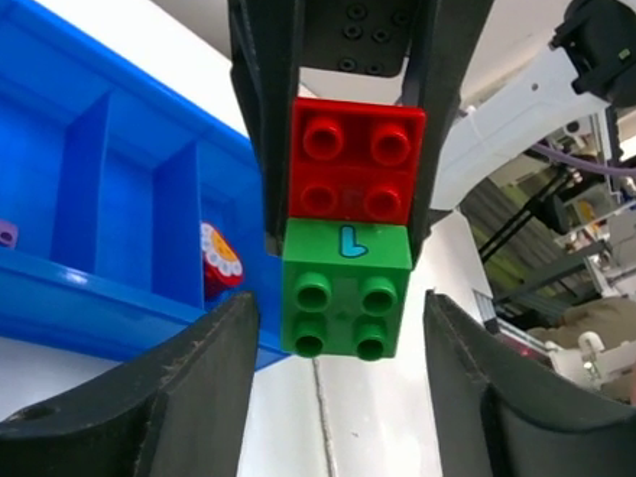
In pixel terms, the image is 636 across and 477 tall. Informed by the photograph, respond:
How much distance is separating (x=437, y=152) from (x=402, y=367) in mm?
586

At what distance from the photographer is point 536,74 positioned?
479mm

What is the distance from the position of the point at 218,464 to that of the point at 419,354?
2.239 ft

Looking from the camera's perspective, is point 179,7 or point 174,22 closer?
point 174,22

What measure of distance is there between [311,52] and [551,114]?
1.137 feet

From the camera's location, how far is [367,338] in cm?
14.3

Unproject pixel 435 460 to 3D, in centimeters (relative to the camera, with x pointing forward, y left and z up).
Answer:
(66.8, -14.1, -26.5)

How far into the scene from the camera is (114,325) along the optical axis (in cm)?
35.7

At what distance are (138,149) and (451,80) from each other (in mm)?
386

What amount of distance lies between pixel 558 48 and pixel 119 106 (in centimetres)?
36.1

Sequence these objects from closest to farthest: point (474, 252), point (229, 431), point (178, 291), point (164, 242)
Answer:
1. point (229, 431)
2. point (178, 291)
3. point (164, 242)
4. point (474, 252)

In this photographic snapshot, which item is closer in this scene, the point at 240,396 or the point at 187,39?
the point at 240,396

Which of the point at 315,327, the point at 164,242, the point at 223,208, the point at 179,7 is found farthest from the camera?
the point at 179,7

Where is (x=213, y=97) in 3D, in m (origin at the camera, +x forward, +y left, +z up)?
(0.659, 0.119, 0.162)

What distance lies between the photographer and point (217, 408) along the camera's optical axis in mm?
109

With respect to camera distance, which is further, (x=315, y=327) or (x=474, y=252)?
(x=474, y=252)

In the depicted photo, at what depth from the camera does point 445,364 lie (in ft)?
0.345

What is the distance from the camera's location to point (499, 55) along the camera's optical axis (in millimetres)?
845

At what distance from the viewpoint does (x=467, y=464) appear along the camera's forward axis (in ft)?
0.279

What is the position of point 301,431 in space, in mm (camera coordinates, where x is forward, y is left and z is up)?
(519, 14, -175)

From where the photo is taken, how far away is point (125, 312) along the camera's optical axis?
0.343m

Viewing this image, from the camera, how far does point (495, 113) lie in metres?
0.515

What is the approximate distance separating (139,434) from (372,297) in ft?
0.258
